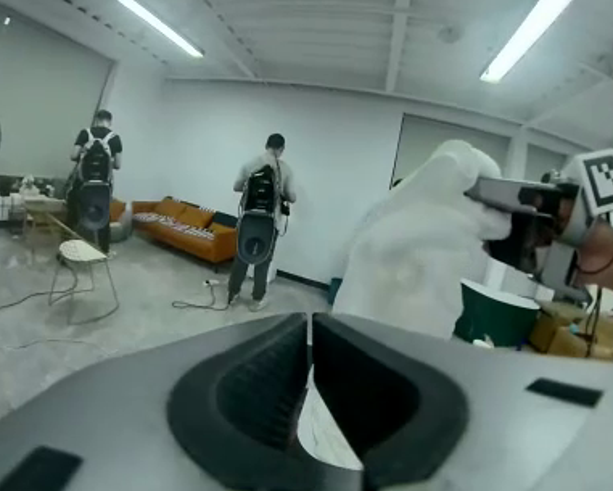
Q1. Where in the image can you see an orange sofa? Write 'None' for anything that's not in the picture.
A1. x=181, y=227

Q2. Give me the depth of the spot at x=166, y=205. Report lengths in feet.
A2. 11.5 feet

